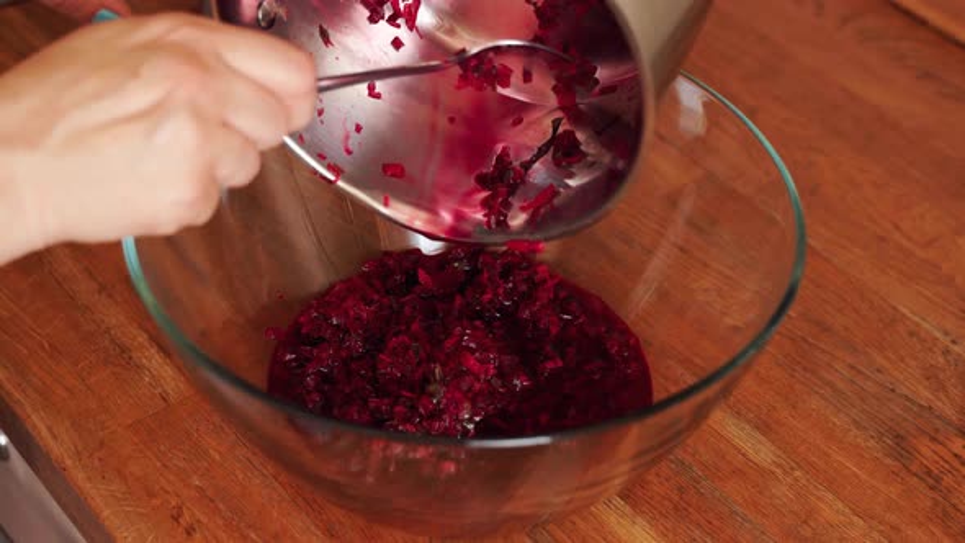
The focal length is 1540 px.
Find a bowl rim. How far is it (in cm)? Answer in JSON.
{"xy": [534, 439], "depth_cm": 50.1}
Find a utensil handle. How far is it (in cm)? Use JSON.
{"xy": [378, 76], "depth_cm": 59.3}
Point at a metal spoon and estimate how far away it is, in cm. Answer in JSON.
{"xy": [432, 66], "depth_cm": 60.2}
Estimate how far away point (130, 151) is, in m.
0.49
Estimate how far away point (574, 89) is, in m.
0.58
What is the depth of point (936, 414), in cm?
67.1
